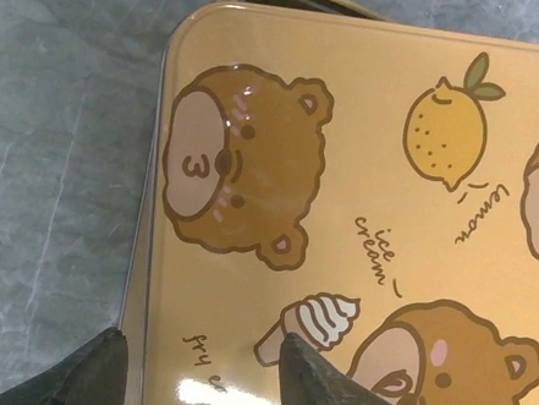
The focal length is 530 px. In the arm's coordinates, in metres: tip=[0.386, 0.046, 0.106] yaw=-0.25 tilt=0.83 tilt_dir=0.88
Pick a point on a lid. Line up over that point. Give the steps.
Lid: at (413, 185)
Spot straight below the gripper: (185, 328)
Error right in the image ≈ 0.068 m
Error up in the image ≈ 0.043 m
Image right, in the arm's axes = (cos(yaw), sin(yaw)) = (cos(-0.25), sin(-0.25)) = (0.969, -0.247)
Image up, in the arm's axes = (-sin(yaw), cos(yaw)) = (0.247, 0.969)
Move = error right × image right + error up × image up = 0.068 × (0.969, -0.247) + 0.043 × (0.247, 0.969) = (0.077, 0.025) m
Target = tip + move = (0.386, 0.046) + (0.077, 0.025) = (0.463, 0.071) m
Length of the move = √(0.077² + 0.025²) = 0.081 m
Lined up before the move (within 0.02 m)? 0.081 ≥ 0.02, so no
